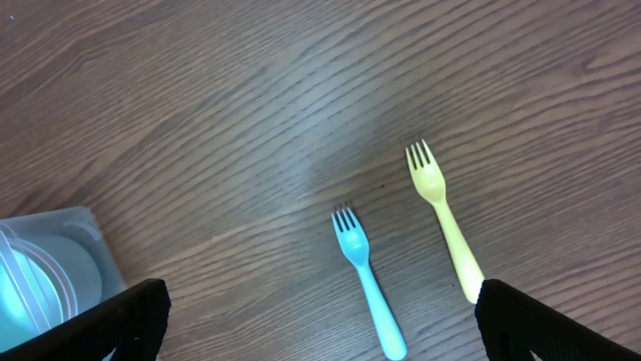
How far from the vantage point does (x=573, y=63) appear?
0.27 m

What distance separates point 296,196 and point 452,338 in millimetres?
202

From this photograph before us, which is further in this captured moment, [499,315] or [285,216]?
[285,216]

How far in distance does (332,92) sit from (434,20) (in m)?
0.10

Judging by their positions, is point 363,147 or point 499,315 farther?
point 363,147

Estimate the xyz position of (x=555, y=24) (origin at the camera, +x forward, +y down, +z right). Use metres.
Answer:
(0.267, -0.128, 0.197)

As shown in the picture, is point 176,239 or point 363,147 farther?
point 176,239

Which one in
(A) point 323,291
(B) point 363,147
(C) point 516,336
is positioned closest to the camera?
(C) point 516,336

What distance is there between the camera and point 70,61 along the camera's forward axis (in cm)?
30.2

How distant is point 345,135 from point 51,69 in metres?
0.28

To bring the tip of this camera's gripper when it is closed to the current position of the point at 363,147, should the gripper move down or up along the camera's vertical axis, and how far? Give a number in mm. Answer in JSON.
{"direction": "up", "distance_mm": 63}

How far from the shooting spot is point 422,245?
29.9 cm

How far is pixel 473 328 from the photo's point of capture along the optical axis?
0.31 m

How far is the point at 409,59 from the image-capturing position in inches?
10.97

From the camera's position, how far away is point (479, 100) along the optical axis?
0.915 feet

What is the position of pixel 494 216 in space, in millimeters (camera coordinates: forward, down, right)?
(291, 33, 159)

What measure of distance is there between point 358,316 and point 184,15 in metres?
0.32

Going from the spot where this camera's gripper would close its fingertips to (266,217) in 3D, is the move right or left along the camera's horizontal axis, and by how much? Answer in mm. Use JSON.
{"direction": "left", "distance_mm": 48}

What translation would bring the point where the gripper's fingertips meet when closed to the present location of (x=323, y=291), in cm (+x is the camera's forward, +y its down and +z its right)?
(21.8, 7.3, 0.5)

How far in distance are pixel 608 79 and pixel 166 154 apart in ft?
1.29

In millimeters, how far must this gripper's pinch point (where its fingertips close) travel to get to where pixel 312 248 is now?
215

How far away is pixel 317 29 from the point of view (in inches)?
11.06

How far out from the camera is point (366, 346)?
31.7 cm

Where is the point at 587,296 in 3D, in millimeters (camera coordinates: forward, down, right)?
(295, 107, 247)

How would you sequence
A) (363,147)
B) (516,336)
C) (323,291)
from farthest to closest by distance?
1. (323,291)
2. (363,147)
3. (516,336)

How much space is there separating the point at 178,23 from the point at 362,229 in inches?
9.81

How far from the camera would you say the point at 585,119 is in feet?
0.90
